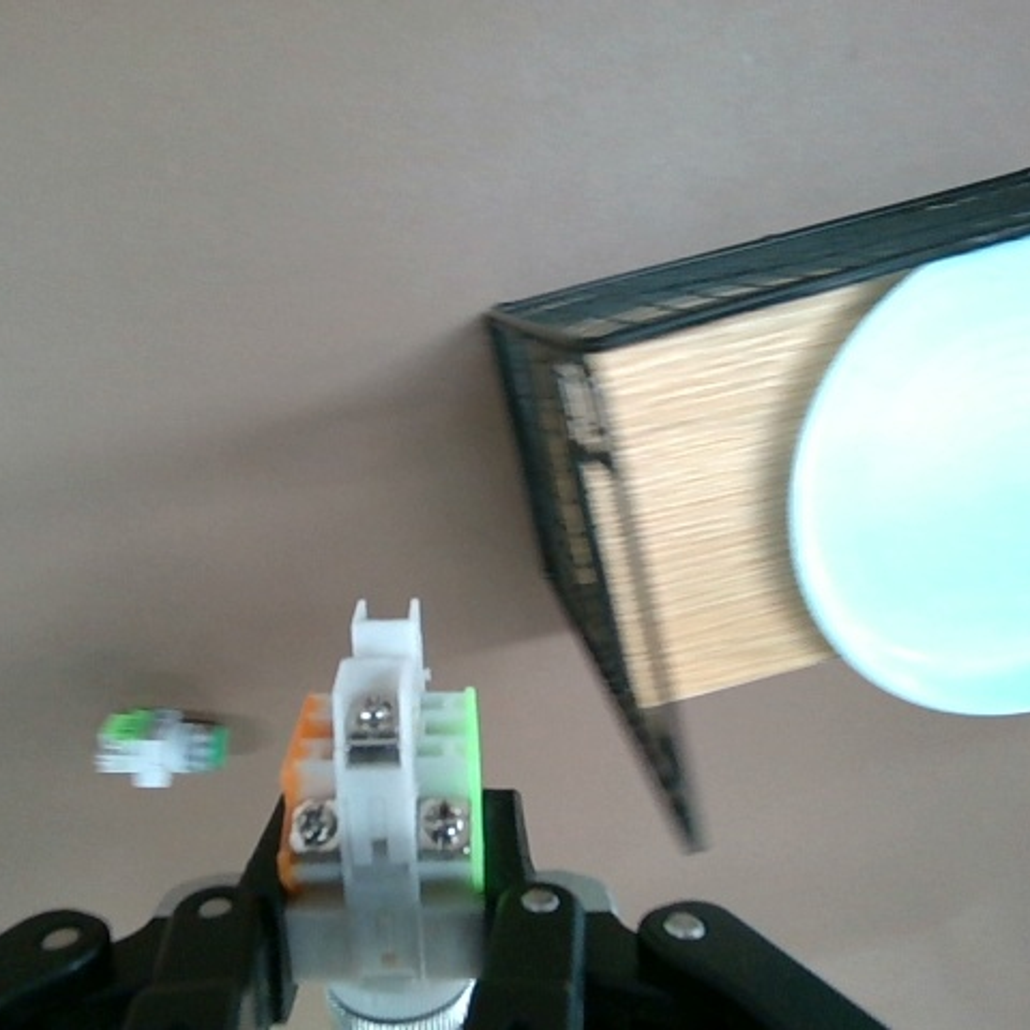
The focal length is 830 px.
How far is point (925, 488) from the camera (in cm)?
31.1
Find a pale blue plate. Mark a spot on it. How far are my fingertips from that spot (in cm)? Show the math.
Where the fingertips would meet: at (401, 838), depth ~ 16.4 cm
Pale blue plate: at (964, 477), depth ~ 31.1 cm
Forward = object depth - fingertip depth = 31.1 - 16.4 = 14.7 cm
Right of the fingertips ~ 20.3 cm
Down from the fingertips ~ -8.0 cm
Distance = sqrt(forward**2 + right**2 + down**2) = sqrt(14.7**2 + 20.3**2 + (-8.0)**2) = 26.3 cm
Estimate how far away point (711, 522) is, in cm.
30.9
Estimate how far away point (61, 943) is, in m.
0.106
